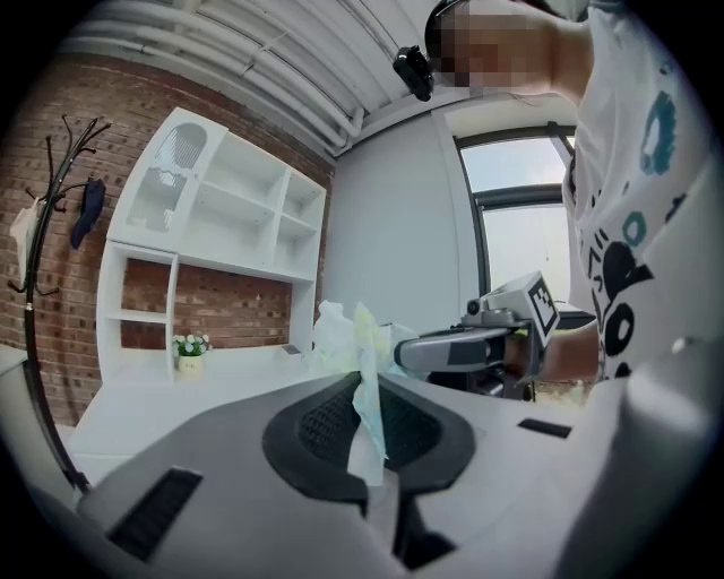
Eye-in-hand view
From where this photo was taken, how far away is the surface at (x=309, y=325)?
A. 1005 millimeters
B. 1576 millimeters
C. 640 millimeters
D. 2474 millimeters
A
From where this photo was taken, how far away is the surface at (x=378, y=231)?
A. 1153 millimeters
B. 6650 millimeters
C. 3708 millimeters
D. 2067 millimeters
A
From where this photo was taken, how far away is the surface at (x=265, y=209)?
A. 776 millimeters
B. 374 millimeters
A
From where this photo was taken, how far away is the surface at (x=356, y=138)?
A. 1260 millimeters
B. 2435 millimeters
A
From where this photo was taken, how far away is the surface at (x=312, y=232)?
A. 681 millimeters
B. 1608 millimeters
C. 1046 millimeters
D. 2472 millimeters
C
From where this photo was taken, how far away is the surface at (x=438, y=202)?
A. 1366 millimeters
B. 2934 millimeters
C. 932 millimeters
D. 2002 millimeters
C
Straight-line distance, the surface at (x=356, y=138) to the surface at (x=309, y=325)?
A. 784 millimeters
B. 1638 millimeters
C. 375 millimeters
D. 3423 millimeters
B
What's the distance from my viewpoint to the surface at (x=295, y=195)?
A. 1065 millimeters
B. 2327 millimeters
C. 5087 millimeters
A
